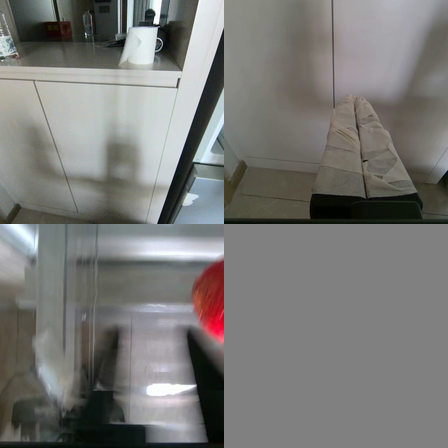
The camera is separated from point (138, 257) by 31 cm.
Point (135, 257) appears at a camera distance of 31 cm.
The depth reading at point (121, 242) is 28 cm.
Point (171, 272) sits 30 cm from the camera.
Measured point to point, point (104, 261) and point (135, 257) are 5 cm apart.
